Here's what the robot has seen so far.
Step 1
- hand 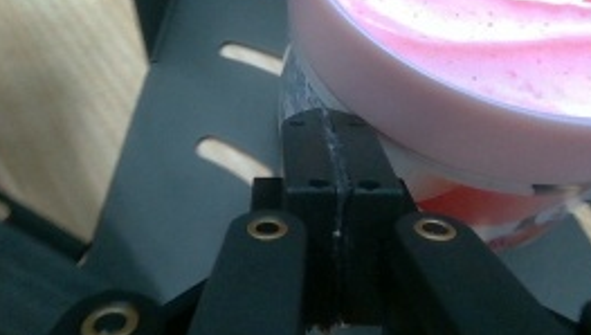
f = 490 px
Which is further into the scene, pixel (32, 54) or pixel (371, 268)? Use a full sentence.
Between pixel (32, 54) and pixel (371, 268), the object deeper in the scene is pixel (32, 54).
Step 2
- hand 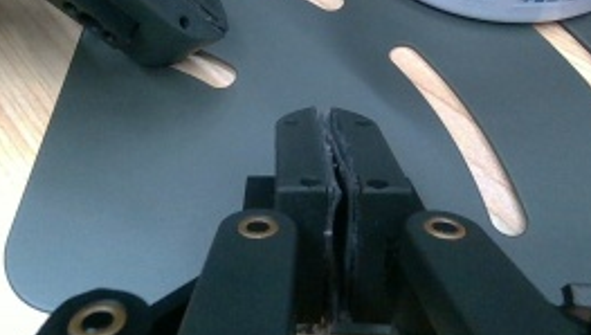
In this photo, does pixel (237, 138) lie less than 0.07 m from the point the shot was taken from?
No
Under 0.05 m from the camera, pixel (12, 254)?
No
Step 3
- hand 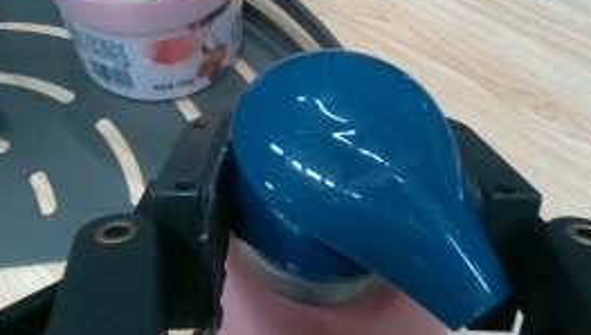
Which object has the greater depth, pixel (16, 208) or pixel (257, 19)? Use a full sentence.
Of pixel (16, 208) and pixel (257, 19), the one sitting further away is pixel (257, 19).
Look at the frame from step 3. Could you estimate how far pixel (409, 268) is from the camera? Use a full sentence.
Pixel (409, 268) has a depth from the camera of 0.074 m.
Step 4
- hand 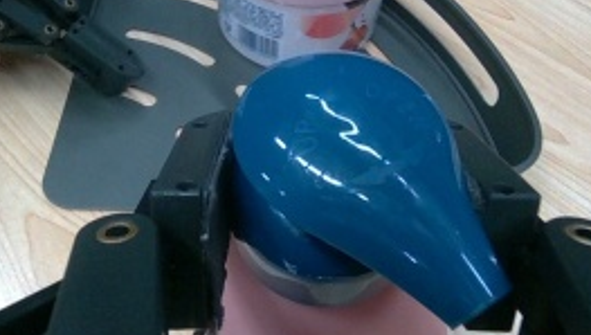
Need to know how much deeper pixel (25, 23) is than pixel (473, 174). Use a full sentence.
The front-to-back separation from pixel (473, 174) back to pixel (25, 23) is 0.119 m.
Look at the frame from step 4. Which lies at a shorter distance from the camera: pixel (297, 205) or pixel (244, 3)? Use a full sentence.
Between pixel (244, 3) and pixel (297, 205), the nearer to the camera turns out to be pixel (297, 205).
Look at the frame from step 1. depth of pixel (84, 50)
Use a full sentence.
Seen from the camera, pixel (84, 50) lies at a depth of 0.167 m.
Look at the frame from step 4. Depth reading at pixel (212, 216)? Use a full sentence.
The estimated depth of pixel (212, 216) from the camera is 0.078 m.
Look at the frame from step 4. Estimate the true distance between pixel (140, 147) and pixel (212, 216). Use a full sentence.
The estimated distance from pixel (212, 216) to pixel (140, 147) is 0.172 m.
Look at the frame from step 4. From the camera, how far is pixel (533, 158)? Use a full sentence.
Pixel (533, 158) sits 0.204 m from the camera.
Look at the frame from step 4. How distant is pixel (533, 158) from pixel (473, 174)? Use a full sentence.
The 3D distance between pixel (473, 174) and pixel (533, 158) comes to 0.137 m.
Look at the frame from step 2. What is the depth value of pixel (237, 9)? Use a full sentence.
Looking through the camera, pixel (237, 9) is about 0.140 m away.
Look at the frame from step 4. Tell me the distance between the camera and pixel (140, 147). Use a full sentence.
The camera depth at pixel (140, 147) is 0.237 m.
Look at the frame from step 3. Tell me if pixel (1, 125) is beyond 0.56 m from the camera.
No
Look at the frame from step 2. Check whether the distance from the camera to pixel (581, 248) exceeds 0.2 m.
No
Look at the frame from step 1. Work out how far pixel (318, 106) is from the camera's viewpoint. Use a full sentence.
The camera is separated from pixel (318, 106) by 0.099 m.
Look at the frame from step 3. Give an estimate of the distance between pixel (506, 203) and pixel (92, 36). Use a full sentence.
Pixel (92, 36) lies at a distance from pixel (506, 203) of about 0.197 m.
